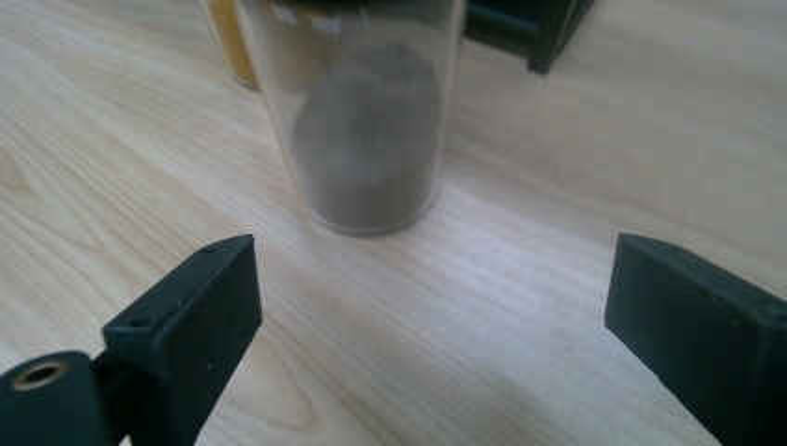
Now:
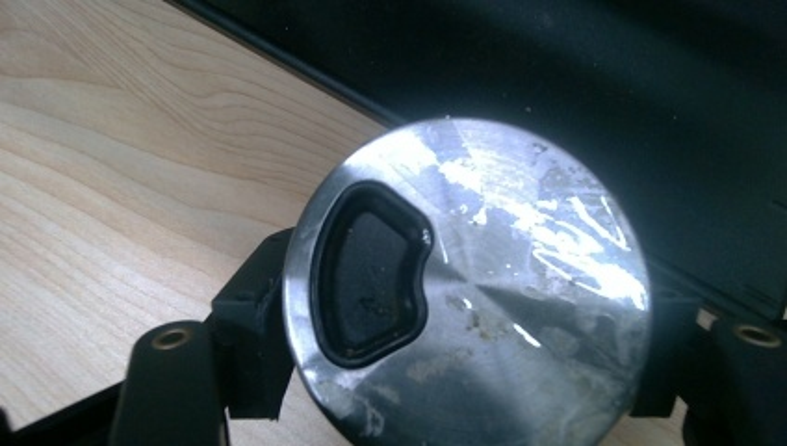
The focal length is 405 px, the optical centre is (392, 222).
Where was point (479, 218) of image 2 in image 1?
out of view
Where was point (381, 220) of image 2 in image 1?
out of view
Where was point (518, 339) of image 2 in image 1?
out of view
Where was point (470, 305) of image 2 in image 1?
out of view
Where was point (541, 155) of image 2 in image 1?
out of view
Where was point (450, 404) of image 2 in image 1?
out of view
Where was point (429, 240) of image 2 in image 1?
out of view
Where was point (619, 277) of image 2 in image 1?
out of view
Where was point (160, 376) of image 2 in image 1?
on the gripper
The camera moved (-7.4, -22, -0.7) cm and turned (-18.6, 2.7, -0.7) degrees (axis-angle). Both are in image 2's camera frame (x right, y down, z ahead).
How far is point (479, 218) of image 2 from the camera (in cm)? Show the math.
Same point in image 1: out of view, so can't triangulate
Estimated depth ~ 7.1 cm
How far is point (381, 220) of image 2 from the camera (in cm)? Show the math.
Same point in image 1: out of view, so can't triangulate
Estimated depth ~ 7.3 cm
